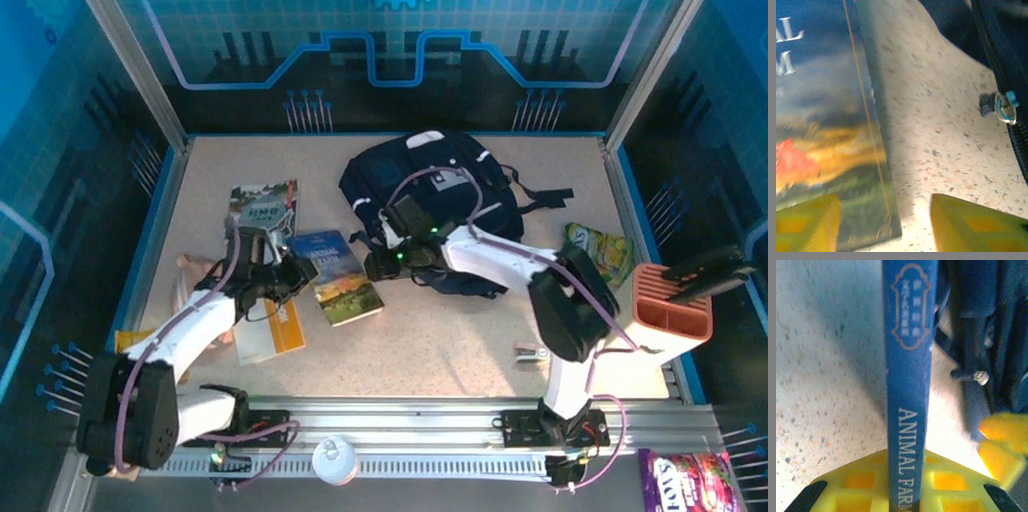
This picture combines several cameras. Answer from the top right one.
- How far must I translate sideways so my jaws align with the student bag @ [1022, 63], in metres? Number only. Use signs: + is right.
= 0.055
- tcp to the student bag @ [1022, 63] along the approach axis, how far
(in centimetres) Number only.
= 1.7
